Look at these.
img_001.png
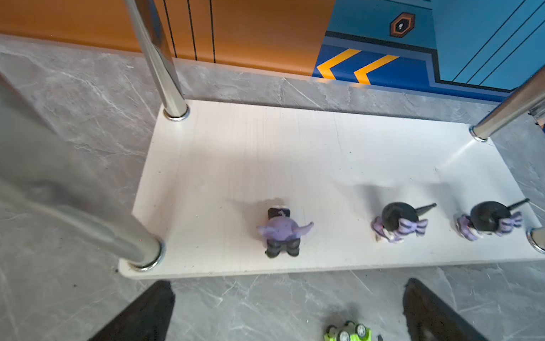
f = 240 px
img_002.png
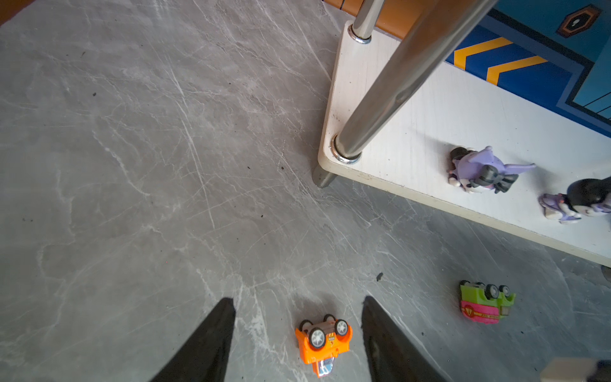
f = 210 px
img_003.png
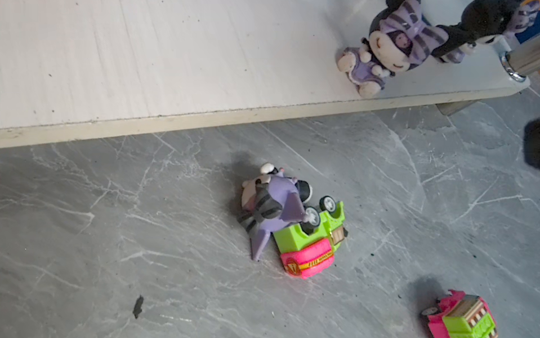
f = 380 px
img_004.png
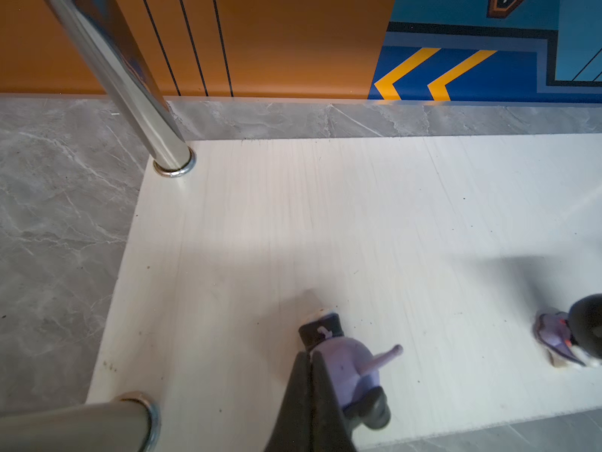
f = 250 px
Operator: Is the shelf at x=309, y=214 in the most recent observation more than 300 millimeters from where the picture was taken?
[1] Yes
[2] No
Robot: 2
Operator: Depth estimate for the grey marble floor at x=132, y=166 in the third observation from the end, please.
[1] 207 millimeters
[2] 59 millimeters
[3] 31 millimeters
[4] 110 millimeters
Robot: 1
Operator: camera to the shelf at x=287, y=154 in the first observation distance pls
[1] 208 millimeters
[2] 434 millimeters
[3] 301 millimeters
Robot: 3
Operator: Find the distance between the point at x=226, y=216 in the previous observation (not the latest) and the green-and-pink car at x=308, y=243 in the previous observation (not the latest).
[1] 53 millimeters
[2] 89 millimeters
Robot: 1
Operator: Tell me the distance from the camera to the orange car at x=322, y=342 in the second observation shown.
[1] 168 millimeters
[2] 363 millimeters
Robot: 1
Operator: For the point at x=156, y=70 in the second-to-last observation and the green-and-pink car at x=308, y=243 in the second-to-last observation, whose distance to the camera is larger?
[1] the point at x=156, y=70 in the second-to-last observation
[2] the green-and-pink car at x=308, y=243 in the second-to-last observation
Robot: 2
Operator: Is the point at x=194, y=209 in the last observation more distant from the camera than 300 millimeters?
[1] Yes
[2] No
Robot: 2
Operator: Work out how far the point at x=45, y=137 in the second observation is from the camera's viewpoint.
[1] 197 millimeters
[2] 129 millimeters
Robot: 1
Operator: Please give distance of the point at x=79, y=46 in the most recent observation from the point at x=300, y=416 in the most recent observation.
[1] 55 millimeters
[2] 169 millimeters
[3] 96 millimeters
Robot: 2
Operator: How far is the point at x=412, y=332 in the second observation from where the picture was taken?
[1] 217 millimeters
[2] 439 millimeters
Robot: 1
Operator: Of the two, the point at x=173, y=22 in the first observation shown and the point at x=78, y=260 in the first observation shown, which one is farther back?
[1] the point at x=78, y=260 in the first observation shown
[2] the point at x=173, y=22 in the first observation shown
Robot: 2
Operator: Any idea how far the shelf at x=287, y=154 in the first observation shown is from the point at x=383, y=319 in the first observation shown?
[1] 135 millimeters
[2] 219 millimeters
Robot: 2
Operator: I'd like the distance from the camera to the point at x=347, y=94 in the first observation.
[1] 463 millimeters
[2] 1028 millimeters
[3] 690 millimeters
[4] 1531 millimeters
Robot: 1
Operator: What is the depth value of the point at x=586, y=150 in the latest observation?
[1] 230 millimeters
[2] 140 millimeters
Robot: 1
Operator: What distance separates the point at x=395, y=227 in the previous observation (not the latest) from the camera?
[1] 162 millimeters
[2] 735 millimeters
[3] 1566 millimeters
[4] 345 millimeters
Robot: 4
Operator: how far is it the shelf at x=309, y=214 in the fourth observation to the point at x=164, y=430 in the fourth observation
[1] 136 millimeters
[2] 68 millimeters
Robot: 1
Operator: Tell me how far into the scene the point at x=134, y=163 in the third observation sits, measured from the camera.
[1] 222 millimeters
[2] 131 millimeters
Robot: 1
